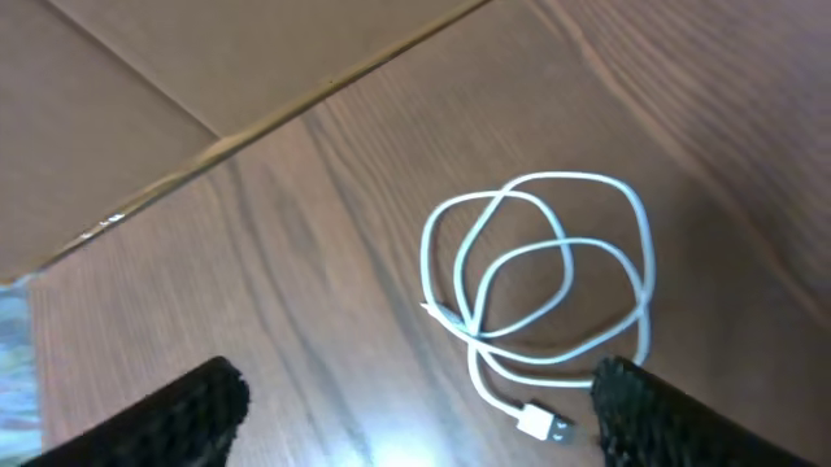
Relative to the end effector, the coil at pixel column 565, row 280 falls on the right.
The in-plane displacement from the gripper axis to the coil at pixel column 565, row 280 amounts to 8.5 cm to the right and 5.9 cm down.
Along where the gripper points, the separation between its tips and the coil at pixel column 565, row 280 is 13.7 cm.
